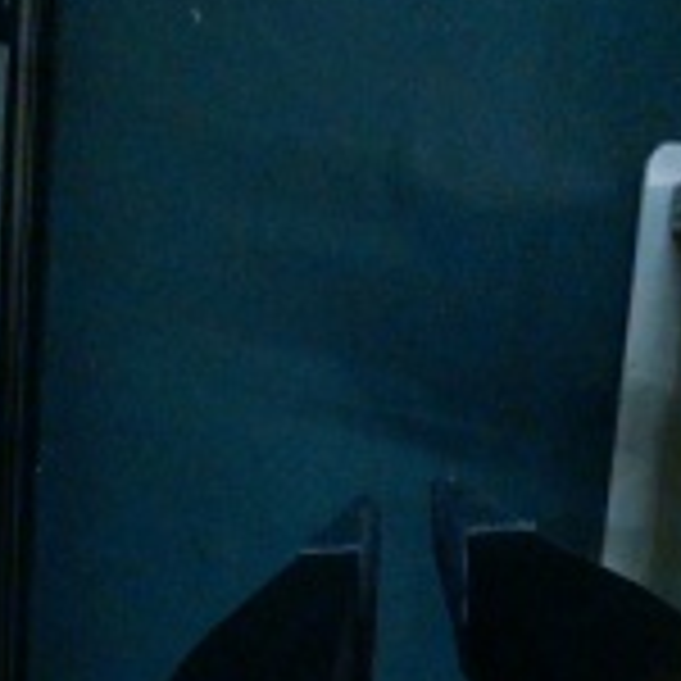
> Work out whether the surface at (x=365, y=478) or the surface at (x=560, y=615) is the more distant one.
the surface at (x=365, y=478)
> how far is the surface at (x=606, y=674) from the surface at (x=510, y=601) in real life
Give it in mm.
20mm
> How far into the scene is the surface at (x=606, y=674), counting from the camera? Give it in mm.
74mm
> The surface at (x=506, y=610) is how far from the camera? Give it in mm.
93mm
